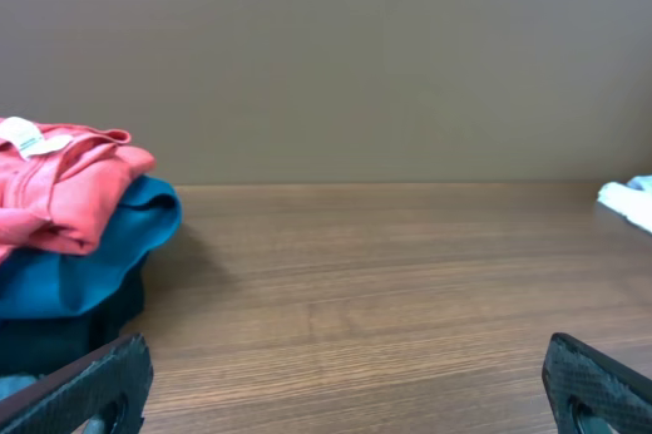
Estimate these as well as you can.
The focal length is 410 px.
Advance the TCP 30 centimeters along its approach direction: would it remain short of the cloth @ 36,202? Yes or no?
No.
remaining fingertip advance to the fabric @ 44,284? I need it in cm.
13.3 centimeters.
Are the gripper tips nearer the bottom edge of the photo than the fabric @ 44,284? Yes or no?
Yes.
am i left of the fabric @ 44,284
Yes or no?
No.
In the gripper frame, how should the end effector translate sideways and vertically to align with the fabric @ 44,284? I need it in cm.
Left: 18.9 centimeters / down: 7.9 centimeters.
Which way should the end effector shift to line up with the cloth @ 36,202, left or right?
Left.
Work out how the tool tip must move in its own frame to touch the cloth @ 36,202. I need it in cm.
Left: 21.1 centimeters / down: 4.3 centimeters / forward: 17.5 centimeters.
